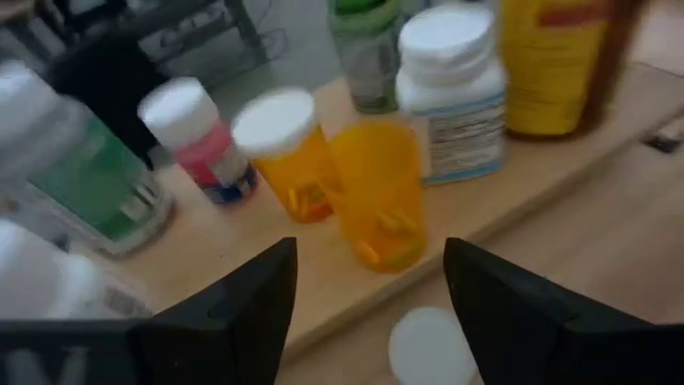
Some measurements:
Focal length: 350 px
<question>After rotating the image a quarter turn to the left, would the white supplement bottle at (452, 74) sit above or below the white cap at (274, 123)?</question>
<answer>above</answer>
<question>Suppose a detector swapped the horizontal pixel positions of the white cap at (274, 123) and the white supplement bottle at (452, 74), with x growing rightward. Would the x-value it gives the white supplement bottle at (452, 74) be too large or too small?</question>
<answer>too small</answer>
